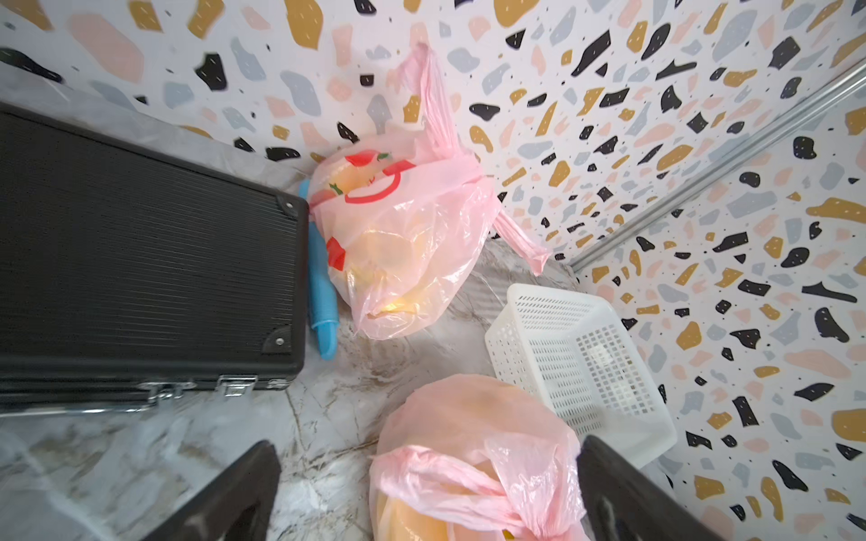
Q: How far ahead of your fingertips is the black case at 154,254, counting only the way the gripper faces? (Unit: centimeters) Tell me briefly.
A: The approach depth from the fingertips to the black case at 154,254 is about 16.7 cm.
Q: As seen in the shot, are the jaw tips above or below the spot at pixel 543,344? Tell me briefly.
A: The jaw tips appear below the spot at pixel 543,344 in the shot.
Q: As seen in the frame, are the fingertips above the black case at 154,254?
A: No.
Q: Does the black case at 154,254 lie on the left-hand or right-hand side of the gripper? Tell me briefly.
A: Compared with the jaws, the black case at 154,254 is off to the left.
